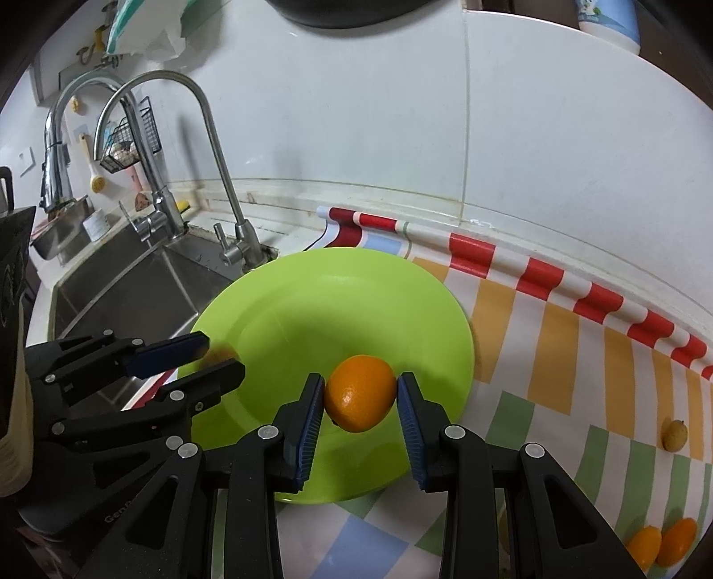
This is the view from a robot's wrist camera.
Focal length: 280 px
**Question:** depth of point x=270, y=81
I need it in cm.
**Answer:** 23.4 centimetres

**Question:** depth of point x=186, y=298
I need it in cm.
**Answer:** 35.7 centimetres

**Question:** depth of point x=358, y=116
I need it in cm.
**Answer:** 22.6 centimetres

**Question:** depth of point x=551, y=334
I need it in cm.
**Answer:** 19.2 centimetres

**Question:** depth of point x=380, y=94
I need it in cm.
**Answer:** 19.8 centimetres

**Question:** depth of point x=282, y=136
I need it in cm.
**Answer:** 28.8 centimetres

